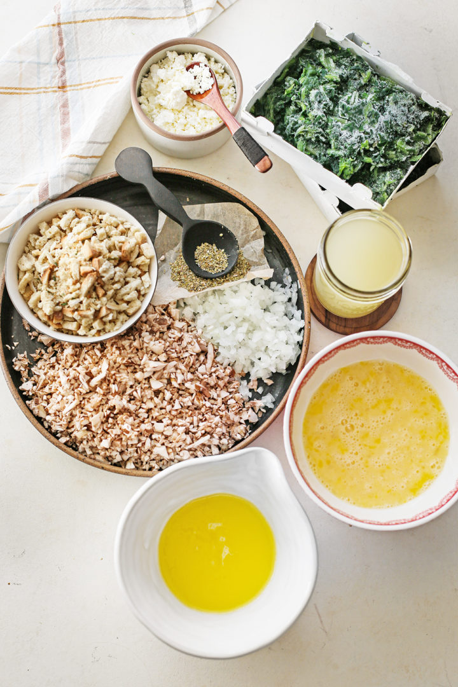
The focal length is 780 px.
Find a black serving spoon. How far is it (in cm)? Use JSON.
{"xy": [176, 212], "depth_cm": 63.7}
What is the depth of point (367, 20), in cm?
69.0
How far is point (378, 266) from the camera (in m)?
0.602
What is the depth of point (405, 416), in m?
0.602
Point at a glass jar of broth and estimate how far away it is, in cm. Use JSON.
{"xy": [361, 263], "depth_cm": 60.3}
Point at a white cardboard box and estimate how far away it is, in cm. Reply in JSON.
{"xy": [303, 159], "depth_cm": 61.1}
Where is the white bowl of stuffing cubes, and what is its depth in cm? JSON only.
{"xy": [80, 270], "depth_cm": 60.2}
